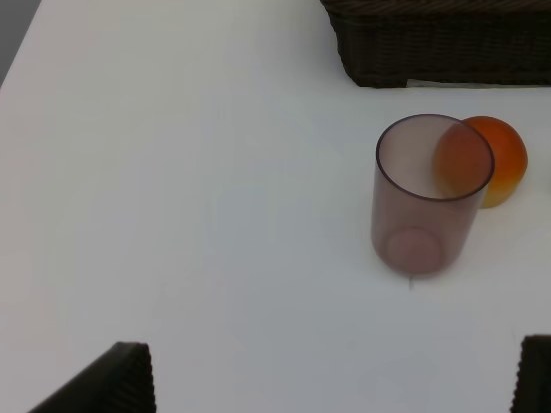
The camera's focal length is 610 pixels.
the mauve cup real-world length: 106 millimeters
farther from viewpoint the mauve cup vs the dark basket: The dark basket
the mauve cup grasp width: 64 millimeters
